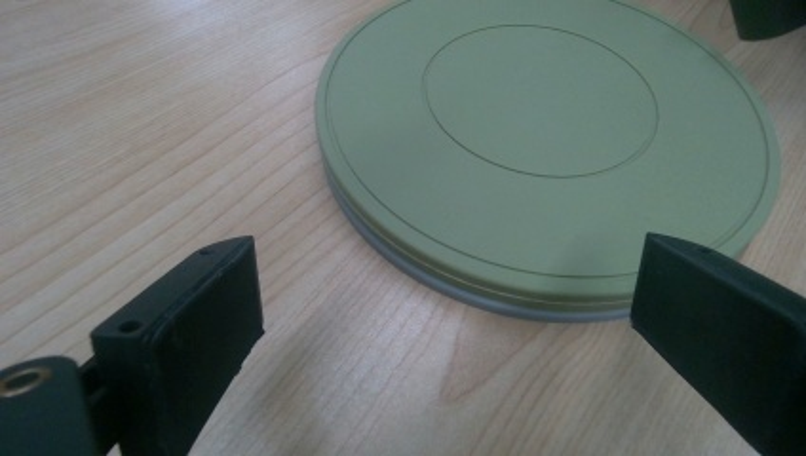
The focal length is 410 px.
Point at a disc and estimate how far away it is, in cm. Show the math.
Location: (552, 143)
Endpoints: (324, 160), (778, 160)
Apparent span = 778 - 324 = 454 px
True span ≈ 14.7 cm
Distance = focal length × true span / apparent span = 410 × 14.7 / 454 = 13.3 cm
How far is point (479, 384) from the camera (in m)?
0.110
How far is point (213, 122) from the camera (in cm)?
16.2
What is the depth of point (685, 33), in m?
0.166
